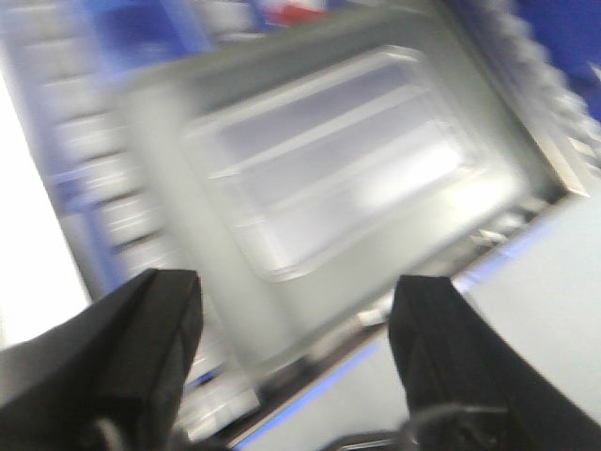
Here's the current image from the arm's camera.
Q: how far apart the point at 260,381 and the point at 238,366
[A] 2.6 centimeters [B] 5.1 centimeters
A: A
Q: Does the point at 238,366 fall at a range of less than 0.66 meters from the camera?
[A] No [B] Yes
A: B
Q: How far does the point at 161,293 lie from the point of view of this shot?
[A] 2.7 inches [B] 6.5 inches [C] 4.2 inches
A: C
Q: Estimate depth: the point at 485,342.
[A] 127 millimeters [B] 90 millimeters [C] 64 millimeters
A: B
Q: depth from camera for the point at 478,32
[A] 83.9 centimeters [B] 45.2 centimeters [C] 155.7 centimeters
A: B
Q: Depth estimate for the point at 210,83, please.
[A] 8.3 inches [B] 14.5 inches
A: B
